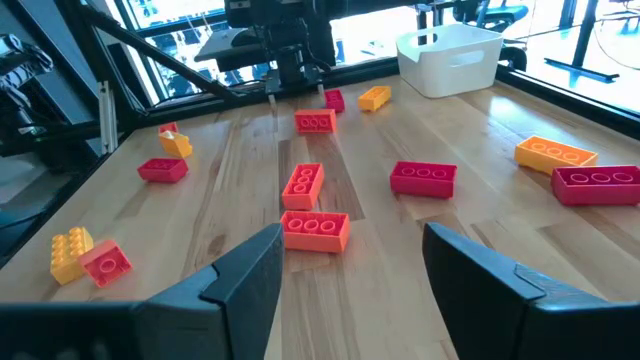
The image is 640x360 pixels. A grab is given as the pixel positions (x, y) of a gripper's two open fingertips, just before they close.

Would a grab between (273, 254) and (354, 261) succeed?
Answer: No

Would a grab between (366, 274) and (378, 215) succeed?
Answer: No

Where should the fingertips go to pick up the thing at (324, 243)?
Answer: [[278, 229], [354, 247]]

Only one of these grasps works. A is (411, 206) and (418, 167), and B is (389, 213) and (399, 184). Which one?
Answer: A

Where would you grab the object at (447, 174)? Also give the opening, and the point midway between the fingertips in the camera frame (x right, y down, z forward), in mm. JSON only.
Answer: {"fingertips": [[420, 208], [466, 173]], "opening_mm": 80, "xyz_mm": [124, 9, 338]}

